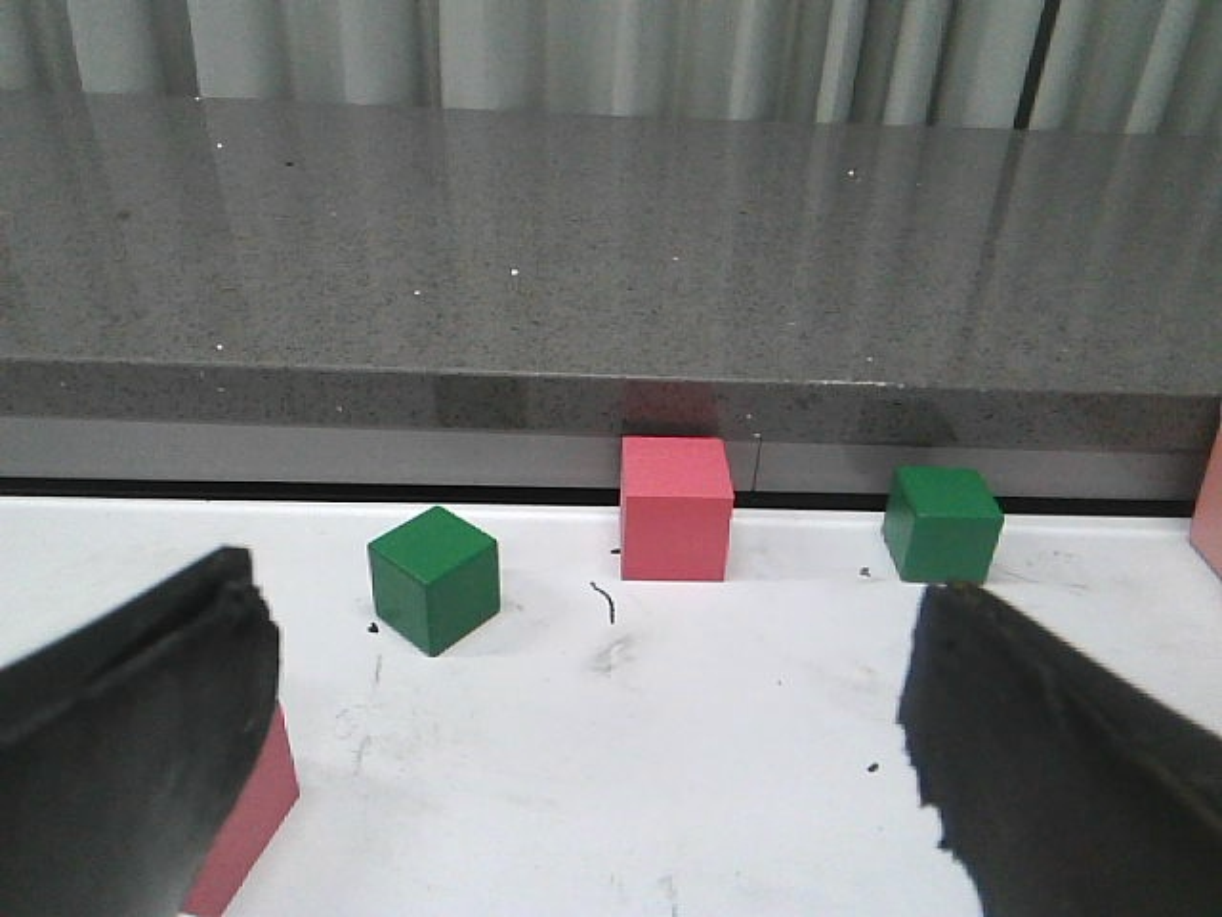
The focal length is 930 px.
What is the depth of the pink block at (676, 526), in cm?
53.4
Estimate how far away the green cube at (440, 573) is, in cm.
49.9
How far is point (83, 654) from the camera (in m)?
0.076
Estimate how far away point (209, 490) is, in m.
0.590
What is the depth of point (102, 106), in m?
1.011
